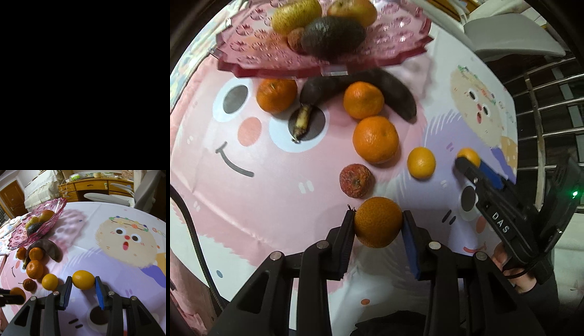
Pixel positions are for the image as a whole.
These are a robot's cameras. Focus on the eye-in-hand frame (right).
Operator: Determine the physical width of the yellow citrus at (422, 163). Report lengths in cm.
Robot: Approx. 3.3 cm.
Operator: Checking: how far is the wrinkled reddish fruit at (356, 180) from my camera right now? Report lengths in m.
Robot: Approx. 0.141 m.
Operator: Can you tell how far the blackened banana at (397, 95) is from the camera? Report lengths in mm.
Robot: Approx. 160 mm.
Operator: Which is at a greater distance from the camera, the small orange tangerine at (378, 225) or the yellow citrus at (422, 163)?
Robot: The yellow citrus.
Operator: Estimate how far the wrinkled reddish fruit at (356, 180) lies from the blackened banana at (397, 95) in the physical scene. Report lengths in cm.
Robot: Approx. 10.3 cm.
